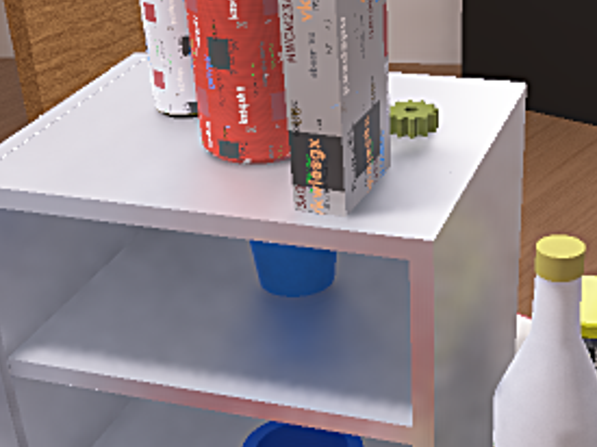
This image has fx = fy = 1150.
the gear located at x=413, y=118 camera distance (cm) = 84.8
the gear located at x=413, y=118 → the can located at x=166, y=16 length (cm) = 19.7
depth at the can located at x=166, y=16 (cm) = 87.4
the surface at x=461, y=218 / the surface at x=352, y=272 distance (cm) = 22.0
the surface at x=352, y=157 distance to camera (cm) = 73.8
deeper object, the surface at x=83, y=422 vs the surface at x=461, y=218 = surface at x=83, y=422
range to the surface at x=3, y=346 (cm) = 88.6
